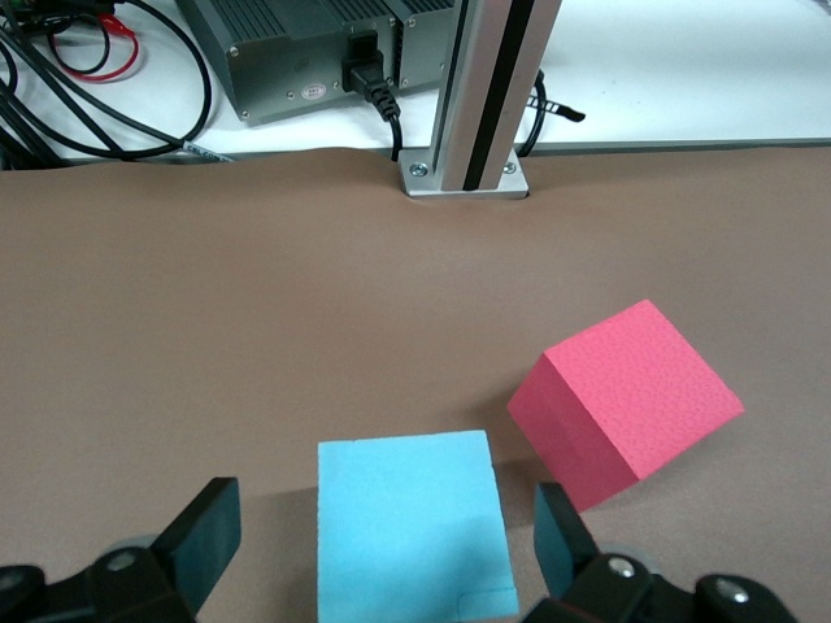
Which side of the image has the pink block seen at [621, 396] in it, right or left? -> Right
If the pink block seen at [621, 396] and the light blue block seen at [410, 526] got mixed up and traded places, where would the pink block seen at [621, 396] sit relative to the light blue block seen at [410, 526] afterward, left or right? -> Left
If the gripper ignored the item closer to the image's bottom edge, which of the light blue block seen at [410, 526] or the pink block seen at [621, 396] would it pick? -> The pink block
